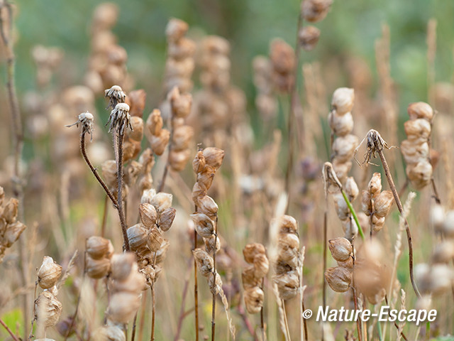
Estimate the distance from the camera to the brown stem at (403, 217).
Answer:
29.4 cm
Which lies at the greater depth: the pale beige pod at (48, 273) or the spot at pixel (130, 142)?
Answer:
the spot at pixel (130, 142)
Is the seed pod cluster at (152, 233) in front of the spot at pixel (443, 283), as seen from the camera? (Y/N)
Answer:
N
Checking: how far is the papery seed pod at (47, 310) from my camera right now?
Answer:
30.8 cm
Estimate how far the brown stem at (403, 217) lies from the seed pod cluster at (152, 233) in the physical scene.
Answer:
10.1 cm
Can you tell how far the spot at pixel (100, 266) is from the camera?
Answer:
34.3 cm
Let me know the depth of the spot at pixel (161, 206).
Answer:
32.6 cm
